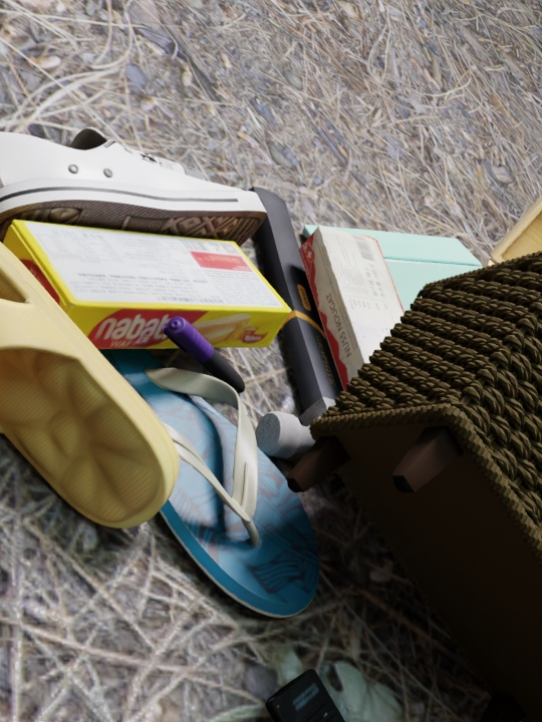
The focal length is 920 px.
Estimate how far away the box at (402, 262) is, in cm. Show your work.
Edge pixels: (335, 229), (480, 265)
True size ≈ 15.3 cm
Size in pixels = √((480 - 335)² + (265 - 229)²) = 149 px
Depth = focal length · true size / size in pixels = 920 · 15.3 / 149 = 94.5 cm
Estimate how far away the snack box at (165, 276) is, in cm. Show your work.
Edge pixels: (39, 281), (290, 308)
True size ≈ 18.5 cm
Size in pixels = √((290 - 39)² + (308 - 281)²) = 252 px
Depth = focal length · true size / size in pixels = 920 · 18.5 / 252 = 67.5 cm
